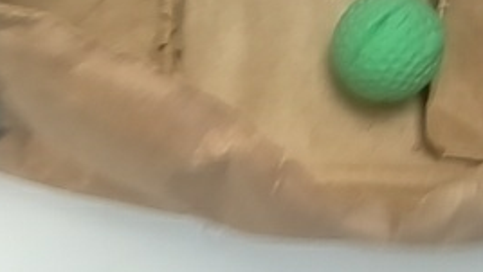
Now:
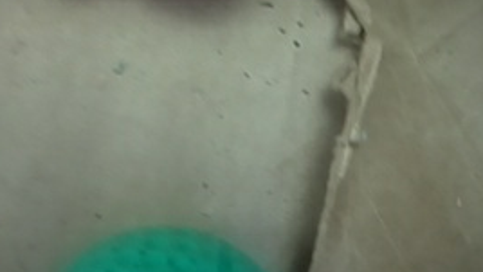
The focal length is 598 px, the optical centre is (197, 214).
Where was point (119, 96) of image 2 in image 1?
[342, 5]
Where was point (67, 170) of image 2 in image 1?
[323, 37]
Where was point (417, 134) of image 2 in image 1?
[472, 8]
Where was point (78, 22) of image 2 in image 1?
out of view
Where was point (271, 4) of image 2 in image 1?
out of view
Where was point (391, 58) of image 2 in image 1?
out of view
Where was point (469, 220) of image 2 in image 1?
out of view
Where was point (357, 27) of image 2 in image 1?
out of view
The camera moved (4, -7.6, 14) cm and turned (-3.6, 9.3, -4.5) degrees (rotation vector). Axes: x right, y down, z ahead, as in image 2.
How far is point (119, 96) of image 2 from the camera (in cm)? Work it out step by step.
Match in image 1: (342, 5)
Lens distortion: small
Without the rotation = (342, 5) rotated by (3.6, -9.3, 4.5) degrees = (262, -23)
Shift in x = 262 - 119 = 143 px
Pixels from centre = 262 - 197 = 65 px
Depth = (focal length * move right - pixels from centre * move ahead) / shift = (598 * 4 - 65 * 14) / 143 = (2392 - 910) / 143 = 1482 / 143 = 10.4 cm
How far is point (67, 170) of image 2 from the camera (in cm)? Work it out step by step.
Match in image 1: (323, 37)
Lens distortion: small
Without the rotation = (323, 37) rotated by (3.6, -9.3, 4.5) degrees = (241, 7)
Shift in x = 241 - 67 = 174 px
Pixels from centre = 241 - 197 = 44 px
Depth = (focal length * move right - pixels from centre * move ahead) / shift = (598 * 4 - 44 * 14) / 174 = (2392 - 616) / 174 = 1776 / 174 = 10.2 cm
